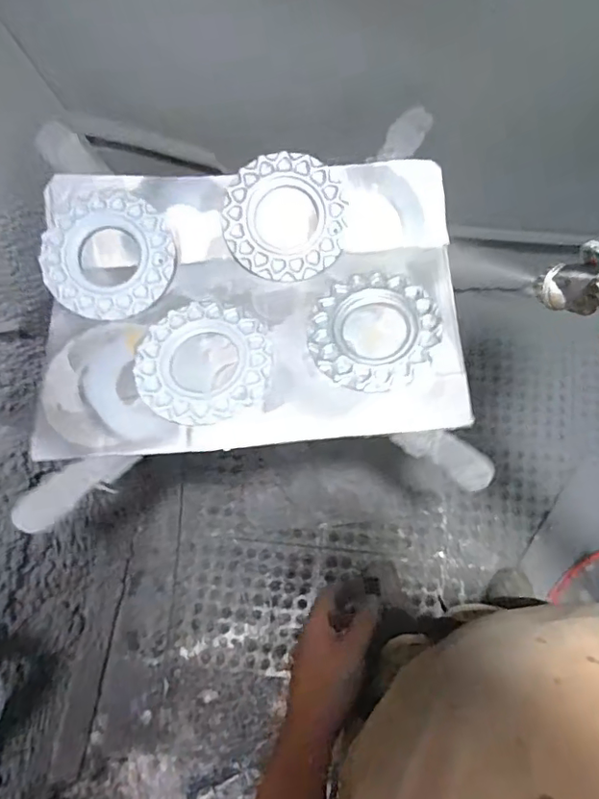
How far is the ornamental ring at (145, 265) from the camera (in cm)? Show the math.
Endpoints: (38, 257), (177, 257)
Physical span ≈ 17.7 cm
Span in pixels = 177 - 38 = 139 px
Focal length ≈ 540 px
Depth = focal length × physical span / span in pixels = 540 × 17.7 / 139 = 68.8 cm
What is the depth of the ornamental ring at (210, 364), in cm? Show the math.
Endpoints: (132, 366), (272, 366)
Physical span ≈ 16.9 cm
Span in pixels = 272 - 132 = 140 px
Depth = focal length × physical span / span in pixels = 540 × 16.9 / 140 = 65.2 cm
